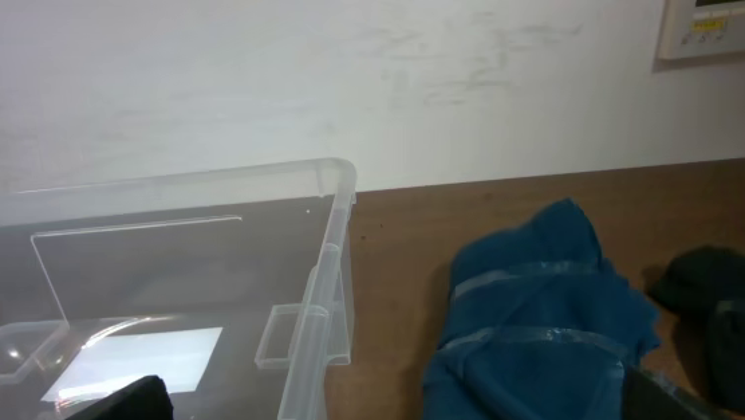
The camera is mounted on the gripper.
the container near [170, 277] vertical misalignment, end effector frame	down by 121 millimeters
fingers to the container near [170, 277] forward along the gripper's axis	268 millimeters
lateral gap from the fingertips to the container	left by 187 millimeters
